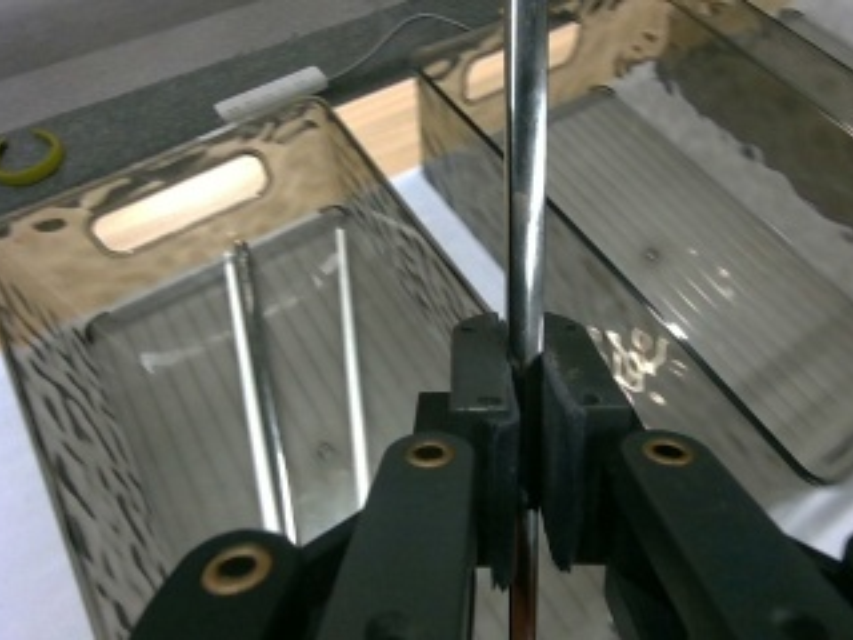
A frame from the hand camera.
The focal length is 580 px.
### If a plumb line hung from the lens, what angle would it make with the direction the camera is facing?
about 30 degrees

